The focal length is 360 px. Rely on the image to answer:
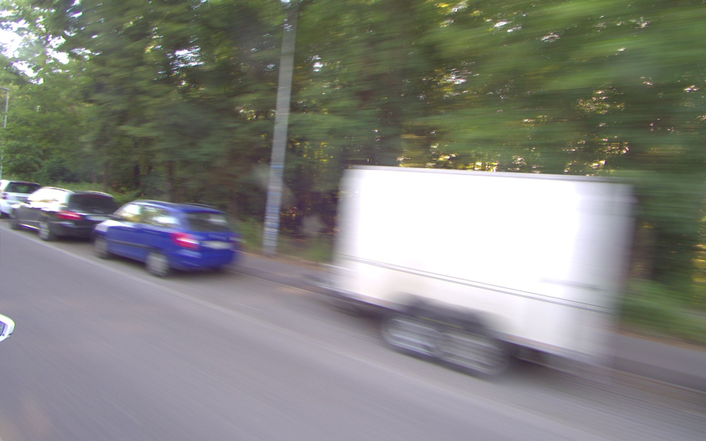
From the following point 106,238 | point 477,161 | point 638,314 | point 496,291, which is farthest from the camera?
point 106,238

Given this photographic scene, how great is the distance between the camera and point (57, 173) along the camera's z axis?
82.9 ft

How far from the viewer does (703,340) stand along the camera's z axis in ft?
20.9

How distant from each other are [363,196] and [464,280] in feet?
5.96

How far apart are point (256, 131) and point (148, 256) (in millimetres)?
5559

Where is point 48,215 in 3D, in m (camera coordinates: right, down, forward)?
(-8.85, -0.42, 10.49)

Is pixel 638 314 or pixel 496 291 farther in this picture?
pixel 638 314

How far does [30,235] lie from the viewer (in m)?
11.4

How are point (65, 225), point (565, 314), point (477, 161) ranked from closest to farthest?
point (565, 314) < point (477, 161) < point (65, 225)

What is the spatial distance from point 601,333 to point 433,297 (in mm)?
4095

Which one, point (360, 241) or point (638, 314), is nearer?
point (360, 241)

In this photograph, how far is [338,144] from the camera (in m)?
8.34

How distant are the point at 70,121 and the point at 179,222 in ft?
55.3

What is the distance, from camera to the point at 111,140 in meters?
15.7

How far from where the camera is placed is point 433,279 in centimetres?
473

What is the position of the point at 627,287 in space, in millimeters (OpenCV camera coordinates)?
(5430, 1103, 7221)

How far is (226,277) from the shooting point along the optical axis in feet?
26.8

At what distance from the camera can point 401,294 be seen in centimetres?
496

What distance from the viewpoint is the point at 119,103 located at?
1176 cm

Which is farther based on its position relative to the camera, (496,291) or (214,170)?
(214,170)

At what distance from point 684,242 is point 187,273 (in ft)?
45.6

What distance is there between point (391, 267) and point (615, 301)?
5000mm

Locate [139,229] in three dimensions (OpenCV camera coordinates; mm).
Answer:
(-4646, -29, 7851)
